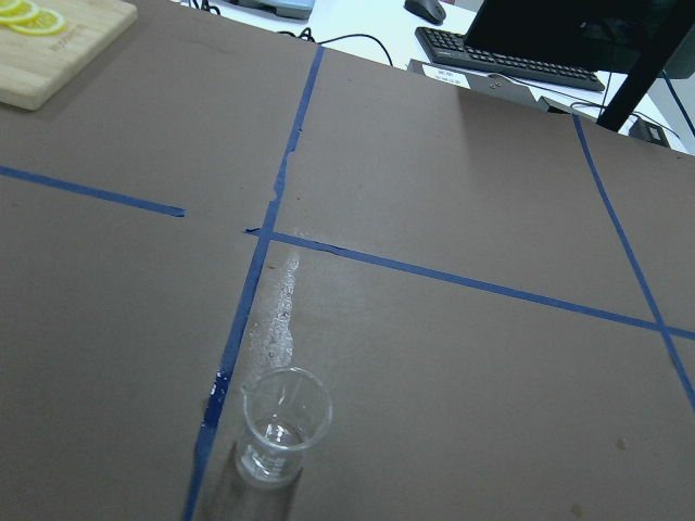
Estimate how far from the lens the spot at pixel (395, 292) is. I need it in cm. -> 43.8cm
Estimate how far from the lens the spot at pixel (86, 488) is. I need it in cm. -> 27.8cm
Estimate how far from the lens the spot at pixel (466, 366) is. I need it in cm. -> 40.5cm
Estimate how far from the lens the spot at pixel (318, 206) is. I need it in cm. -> 48.7cm
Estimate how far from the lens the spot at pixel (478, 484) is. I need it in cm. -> 34.1cm
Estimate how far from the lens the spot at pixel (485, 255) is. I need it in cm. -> 50.5cm
